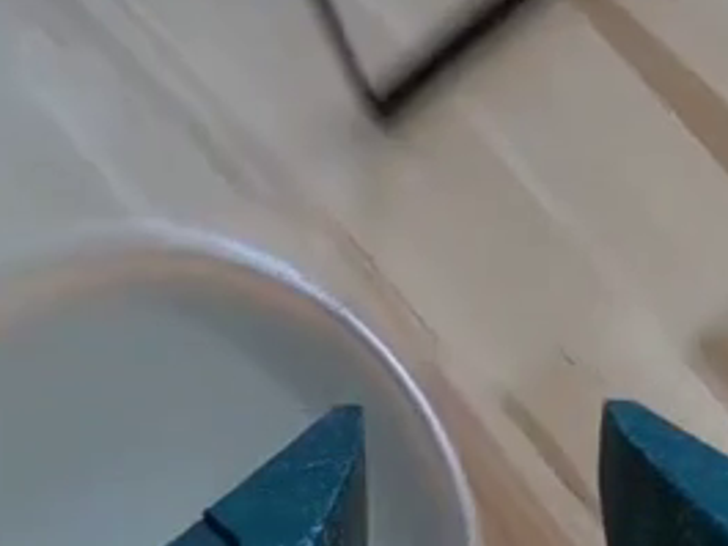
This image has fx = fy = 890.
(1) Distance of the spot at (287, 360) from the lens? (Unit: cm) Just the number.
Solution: 25.0
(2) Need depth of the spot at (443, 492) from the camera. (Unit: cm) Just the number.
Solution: 24.1
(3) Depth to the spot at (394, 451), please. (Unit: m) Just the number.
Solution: 0.244
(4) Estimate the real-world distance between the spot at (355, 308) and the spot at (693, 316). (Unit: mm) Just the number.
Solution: 93
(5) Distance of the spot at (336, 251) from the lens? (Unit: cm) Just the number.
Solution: 25.3
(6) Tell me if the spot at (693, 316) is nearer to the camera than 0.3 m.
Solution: yes
